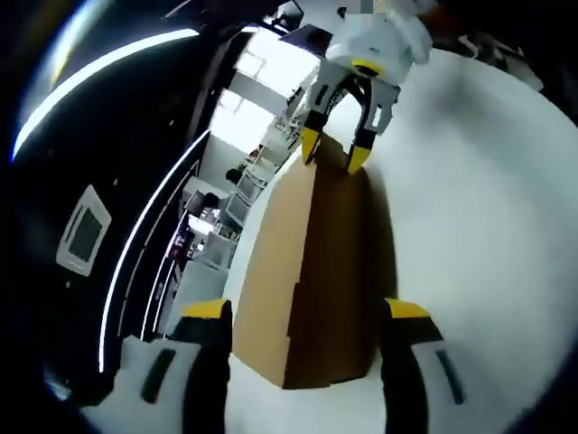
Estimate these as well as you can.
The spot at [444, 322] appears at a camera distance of 10.0 cm.
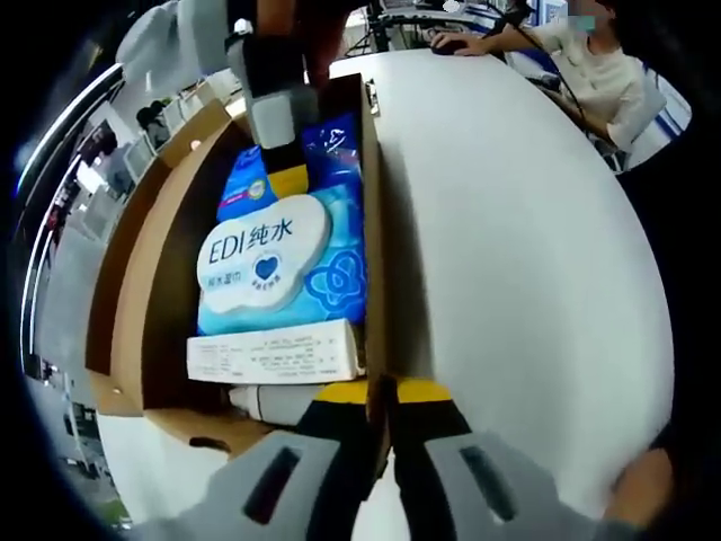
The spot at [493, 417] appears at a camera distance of 12.6 cm.
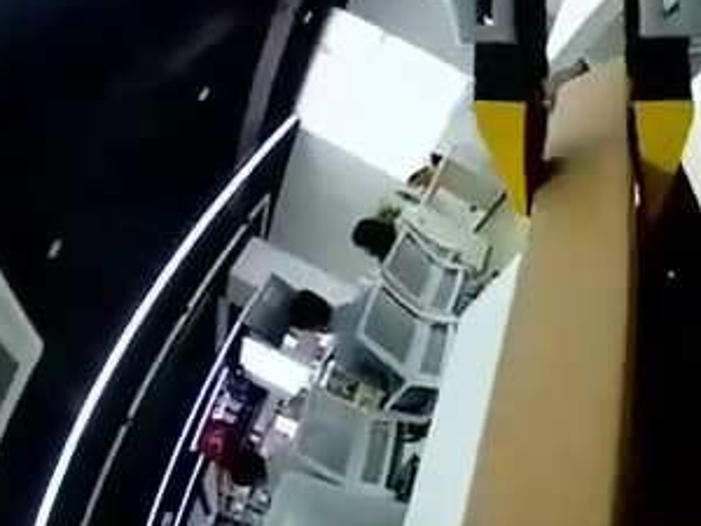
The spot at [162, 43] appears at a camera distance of 324.5 cm.
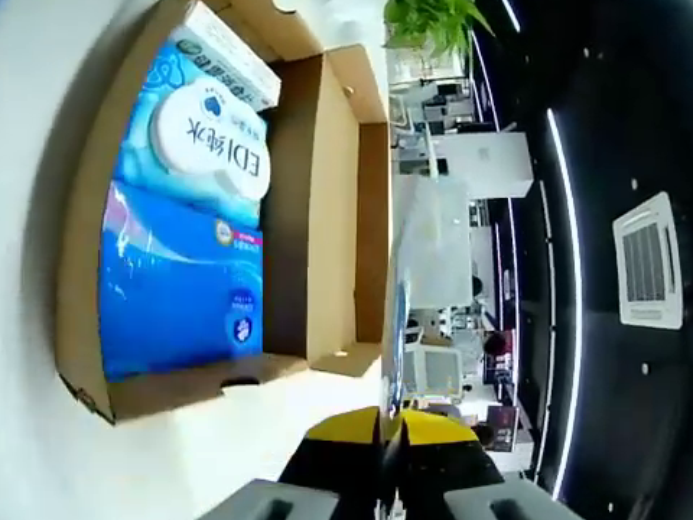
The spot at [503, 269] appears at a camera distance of 466.4 cm.
